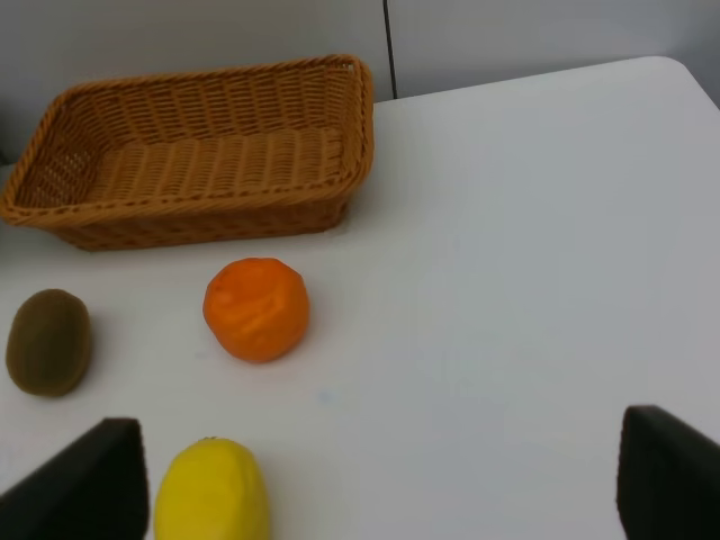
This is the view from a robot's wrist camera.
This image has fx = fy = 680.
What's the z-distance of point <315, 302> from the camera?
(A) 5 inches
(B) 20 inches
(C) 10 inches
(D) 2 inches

(B) 20 inches

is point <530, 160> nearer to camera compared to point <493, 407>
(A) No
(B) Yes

(A) No

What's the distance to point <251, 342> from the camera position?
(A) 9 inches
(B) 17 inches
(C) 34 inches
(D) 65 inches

(B) 17 inches

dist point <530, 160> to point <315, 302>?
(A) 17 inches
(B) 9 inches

(B) 9 inches

